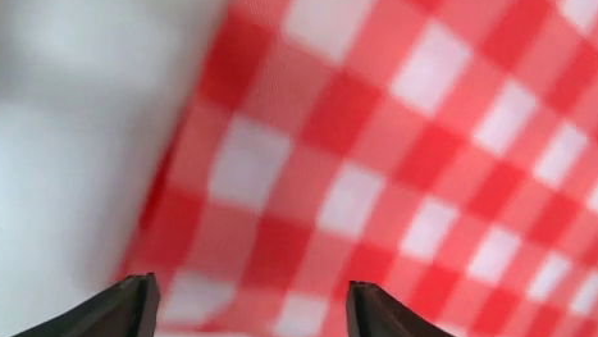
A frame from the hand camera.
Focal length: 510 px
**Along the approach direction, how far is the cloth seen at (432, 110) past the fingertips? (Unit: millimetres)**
100 millimetres

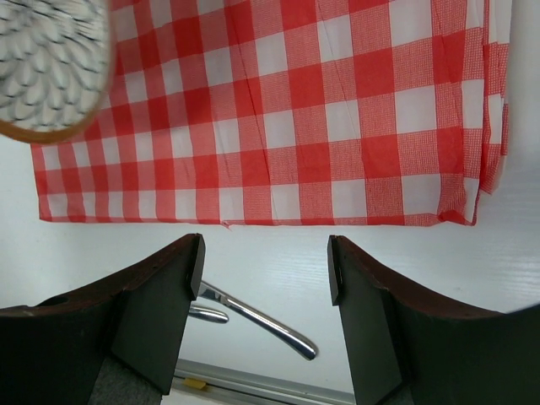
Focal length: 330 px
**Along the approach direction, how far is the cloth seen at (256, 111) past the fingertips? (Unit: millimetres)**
173 millimetres

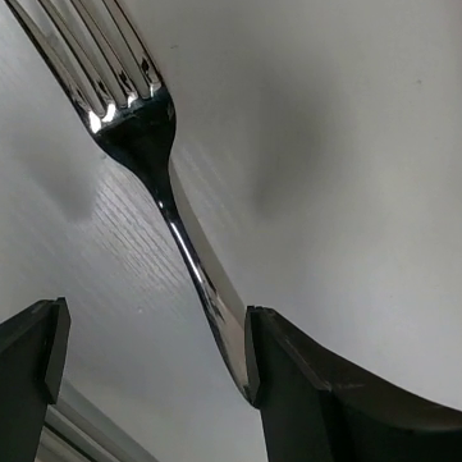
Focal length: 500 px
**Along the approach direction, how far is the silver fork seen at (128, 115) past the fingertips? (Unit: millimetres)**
40 millimetres

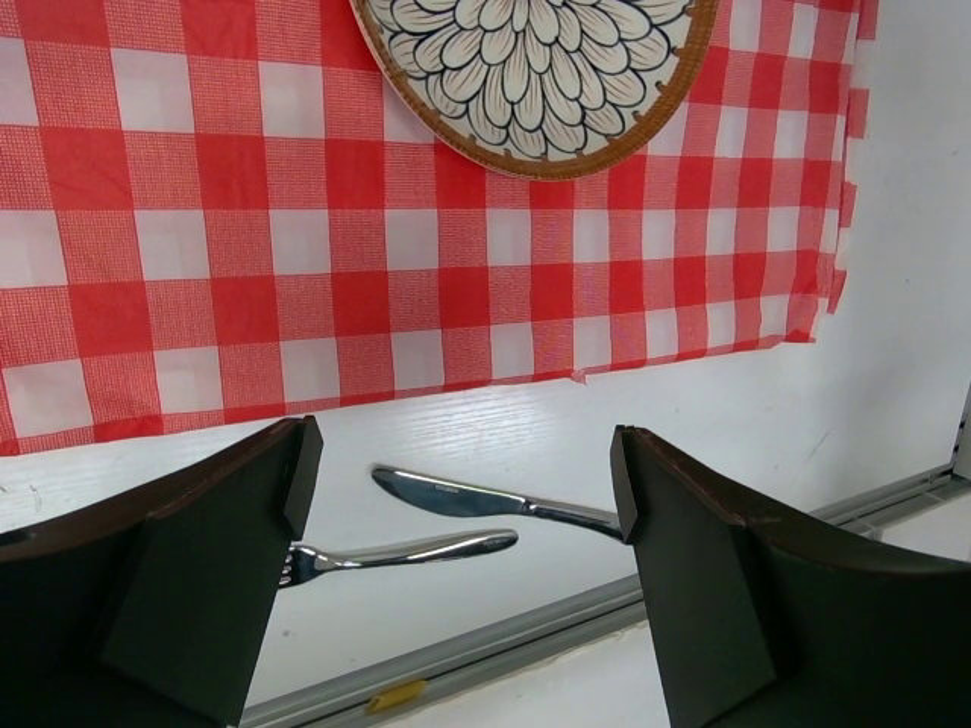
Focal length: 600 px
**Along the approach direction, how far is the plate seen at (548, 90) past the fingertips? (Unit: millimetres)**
239 millimetres

